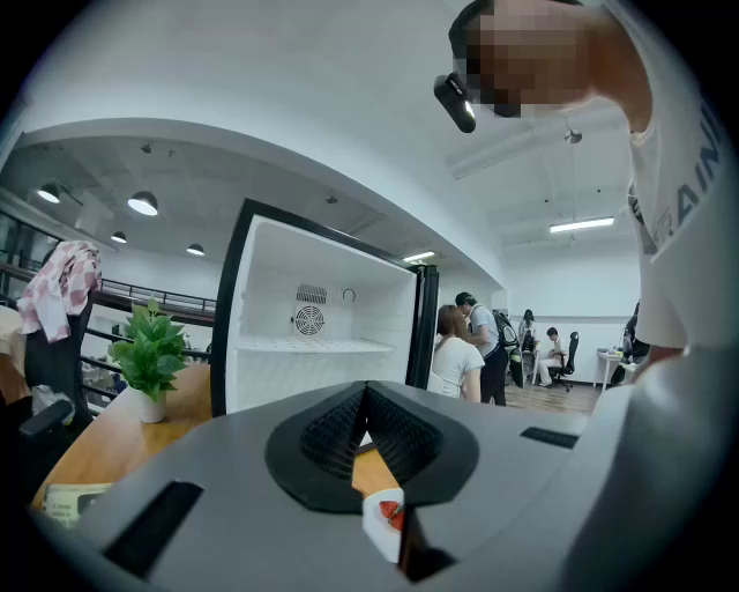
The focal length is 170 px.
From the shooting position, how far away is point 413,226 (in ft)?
5.890

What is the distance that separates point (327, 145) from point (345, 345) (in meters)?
1.504

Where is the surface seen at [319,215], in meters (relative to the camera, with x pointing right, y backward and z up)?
(-0.868, -2.996, 1.506)

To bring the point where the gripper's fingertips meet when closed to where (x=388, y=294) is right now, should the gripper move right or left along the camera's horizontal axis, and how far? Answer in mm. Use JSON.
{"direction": "right", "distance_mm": 54}

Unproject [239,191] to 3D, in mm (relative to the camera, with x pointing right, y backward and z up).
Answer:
(-1931, -2069, 1613)

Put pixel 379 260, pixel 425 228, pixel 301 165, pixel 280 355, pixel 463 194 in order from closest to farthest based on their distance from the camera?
pixel 379 260, pixel 280 355, pixel 301 165, pixel 425 228, pixel 463 194

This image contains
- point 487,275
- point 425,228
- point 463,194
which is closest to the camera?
point 425,228

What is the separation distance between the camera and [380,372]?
0.457 metres

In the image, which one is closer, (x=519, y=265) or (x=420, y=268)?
(x=420, y=268)

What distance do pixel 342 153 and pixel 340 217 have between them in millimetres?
1997

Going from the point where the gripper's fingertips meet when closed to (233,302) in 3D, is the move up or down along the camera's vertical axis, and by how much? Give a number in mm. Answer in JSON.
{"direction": "up", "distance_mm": 46}

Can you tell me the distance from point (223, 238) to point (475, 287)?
6.095m

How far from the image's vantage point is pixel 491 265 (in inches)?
117.79

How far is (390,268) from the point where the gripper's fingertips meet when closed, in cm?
30.7

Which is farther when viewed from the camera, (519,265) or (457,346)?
(519,265)

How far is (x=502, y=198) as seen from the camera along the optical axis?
2.397 meters

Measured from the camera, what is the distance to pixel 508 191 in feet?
7.243

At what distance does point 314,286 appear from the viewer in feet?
1.578

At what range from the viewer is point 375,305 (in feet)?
1.672

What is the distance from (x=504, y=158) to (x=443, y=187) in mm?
964

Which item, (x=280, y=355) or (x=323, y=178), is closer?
(x=280, y=355)

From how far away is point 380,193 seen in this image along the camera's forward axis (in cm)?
138.3

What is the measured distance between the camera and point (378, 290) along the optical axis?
1.674 feet

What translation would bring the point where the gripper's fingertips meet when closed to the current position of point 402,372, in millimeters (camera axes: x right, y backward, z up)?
(82, -297, -136)

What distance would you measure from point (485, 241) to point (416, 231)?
198.8 centimetres

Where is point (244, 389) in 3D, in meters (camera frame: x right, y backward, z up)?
(-0.309, -0.358, -0.234)

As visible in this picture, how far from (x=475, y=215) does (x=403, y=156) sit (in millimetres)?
1832
